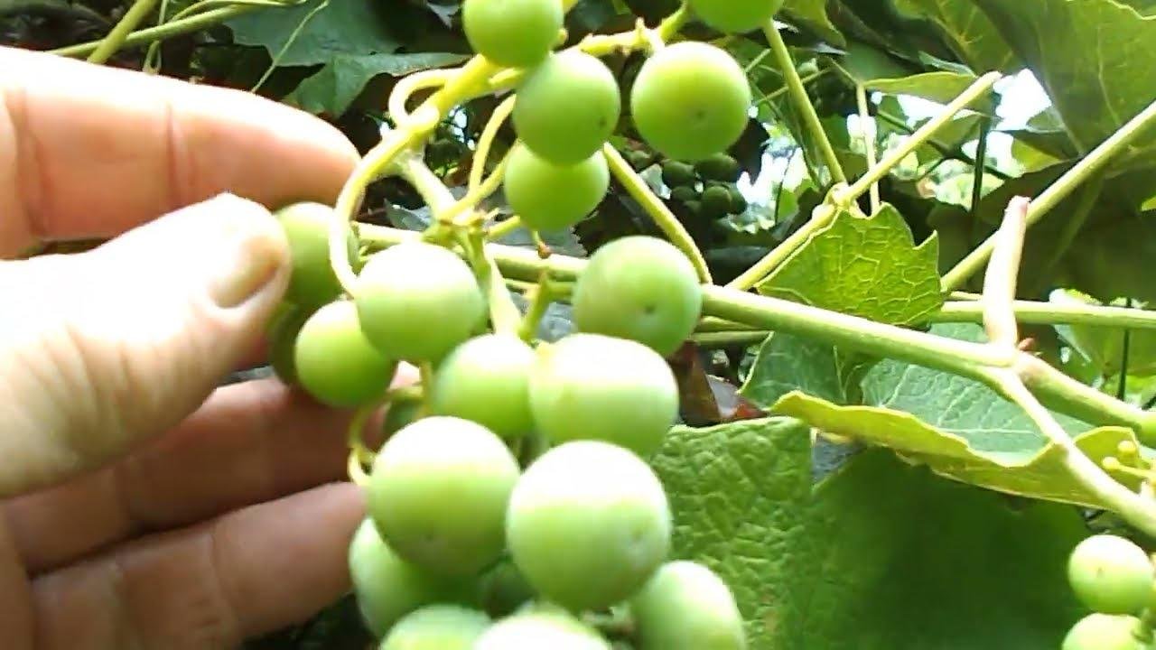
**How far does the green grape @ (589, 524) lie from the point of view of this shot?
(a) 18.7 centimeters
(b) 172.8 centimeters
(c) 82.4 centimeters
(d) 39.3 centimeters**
(a)

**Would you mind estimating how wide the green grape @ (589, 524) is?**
1.8 centimeters.

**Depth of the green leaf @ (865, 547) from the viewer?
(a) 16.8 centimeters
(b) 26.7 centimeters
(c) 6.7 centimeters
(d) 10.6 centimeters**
(b)

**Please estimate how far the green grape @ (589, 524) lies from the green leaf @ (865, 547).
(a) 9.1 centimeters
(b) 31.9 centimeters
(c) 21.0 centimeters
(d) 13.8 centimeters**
(a)

